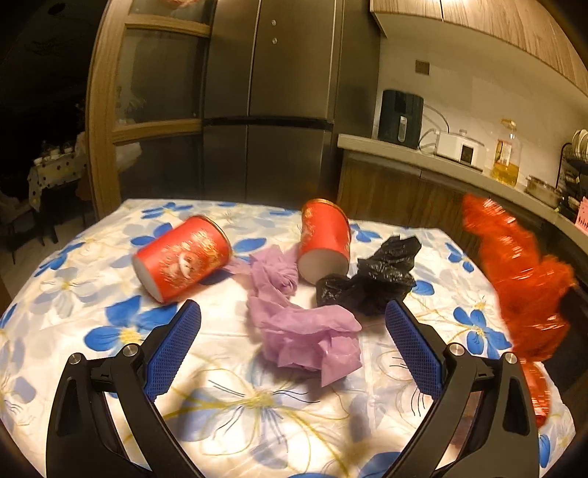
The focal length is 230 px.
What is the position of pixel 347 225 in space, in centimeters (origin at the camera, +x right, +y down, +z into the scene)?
(6.6, -1.8, 26.8)

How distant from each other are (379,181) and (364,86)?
0.535m

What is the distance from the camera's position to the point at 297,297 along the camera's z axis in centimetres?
22.2

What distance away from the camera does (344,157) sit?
85.1 cm

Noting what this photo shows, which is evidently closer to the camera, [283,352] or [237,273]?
[283,352]

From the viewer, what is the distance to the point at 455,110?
87.8 cm

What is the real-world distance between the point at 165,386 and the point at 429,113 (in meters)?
1.458

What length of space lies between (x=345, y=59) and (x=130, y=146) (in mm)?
1016

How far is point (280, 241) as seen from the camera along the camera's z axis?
0.320m

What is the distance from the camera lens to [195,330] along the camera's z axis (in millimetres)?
103

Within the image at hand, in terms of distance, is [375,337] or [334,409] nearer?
[334,409]

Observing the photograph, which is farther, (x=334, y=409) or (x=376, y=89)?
(x=376, y=89)

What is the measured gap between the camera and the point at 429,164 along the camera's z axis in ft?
2.202

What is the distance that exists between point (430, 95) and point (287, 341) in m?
1.443

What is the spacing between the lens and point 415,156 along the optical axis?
2.262 feet

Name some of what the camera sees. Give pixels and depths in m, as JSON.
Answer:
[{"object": "black bag", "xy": [370, 279], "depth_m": 0.171}]

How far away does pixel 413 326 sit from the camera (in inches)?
3.21

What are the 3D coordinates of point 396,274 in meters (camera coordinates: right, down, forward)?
(0.083, 0.027, 0.166)
